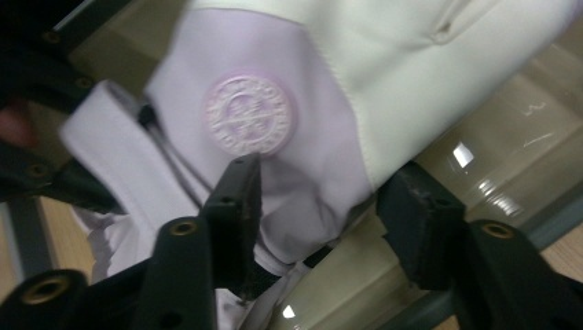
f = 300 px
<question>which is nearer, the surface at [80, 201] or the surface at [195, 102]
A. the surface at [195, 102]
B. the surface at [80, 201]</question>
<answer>A. the surface at [195, 102]</answer>
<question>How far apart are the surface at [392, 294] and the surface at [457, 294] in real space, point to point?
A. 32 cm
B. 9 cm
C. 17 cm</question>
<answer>B. 9 cm</answer>
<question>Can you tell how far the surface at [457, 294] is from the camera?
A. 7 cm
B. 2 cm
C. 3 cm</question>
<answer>A. 7 cm</answer>
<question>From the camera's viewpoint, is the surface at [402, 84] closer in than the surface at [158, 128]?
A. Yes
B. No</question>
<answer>A. Yes</answer>
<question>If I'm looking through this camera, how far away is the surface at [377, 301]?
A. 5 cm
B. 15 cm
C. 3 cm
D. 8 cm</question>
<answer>B. 15 cm</answer>
